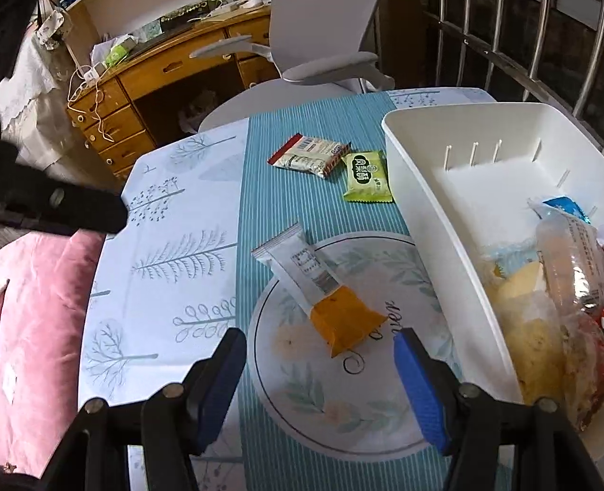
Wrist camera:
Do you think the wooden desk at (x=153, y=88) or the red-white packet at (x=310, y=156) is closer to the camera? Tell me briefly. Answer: Looks like the red-white packet.
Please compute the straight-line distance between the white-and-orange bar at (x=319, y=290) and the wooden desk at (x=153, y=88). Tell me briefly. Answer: approx 118.7 cm
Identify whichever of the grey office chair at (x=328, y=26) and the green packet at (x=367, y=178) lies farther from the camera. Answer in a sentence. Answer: The more distant is the grey office chair.
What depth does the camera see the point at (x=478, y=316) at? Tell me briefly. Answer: Maybe 14.1 cm.
